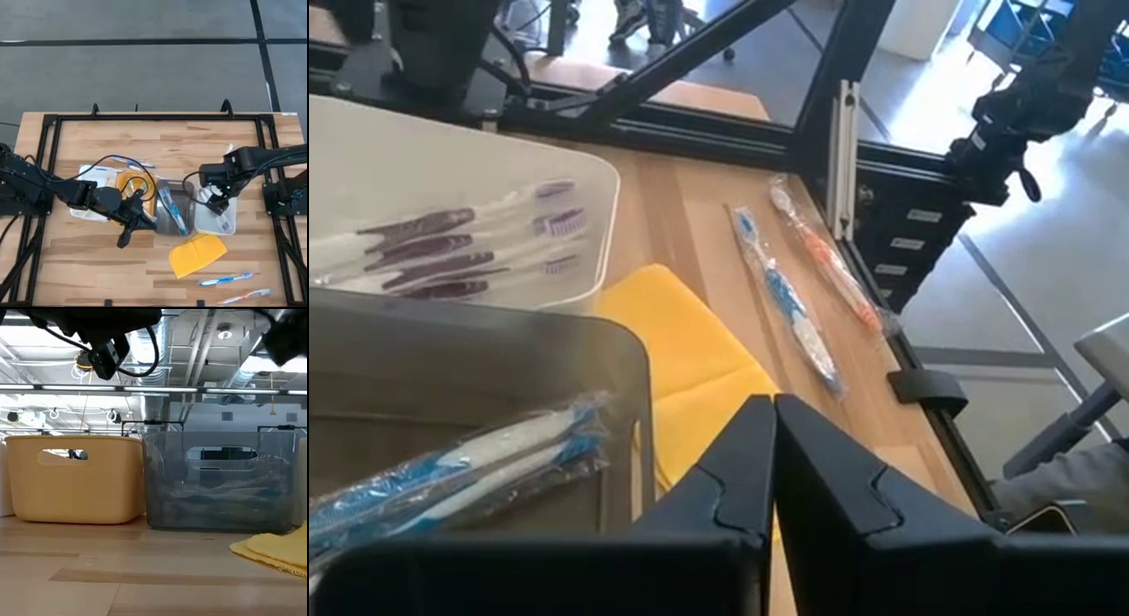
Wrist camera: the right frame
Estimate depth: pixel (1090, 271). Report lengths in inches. Roughly 100.8 inches from the viewpoint.
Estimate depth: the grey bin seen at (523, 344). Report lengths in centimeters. It's about 26.7 centimeters away.
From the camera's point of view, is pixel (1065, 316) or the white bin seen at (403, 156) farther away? It's pixel (1065, 316).
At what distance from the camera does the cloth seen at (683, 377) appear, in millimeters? Around 344 millimeters.
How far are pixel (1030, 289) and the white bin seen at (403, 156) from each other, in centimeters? Somewhere around 245.0 centimeters.
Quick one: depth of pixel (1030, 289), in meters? It's roughly 2.279 meters from the lens.
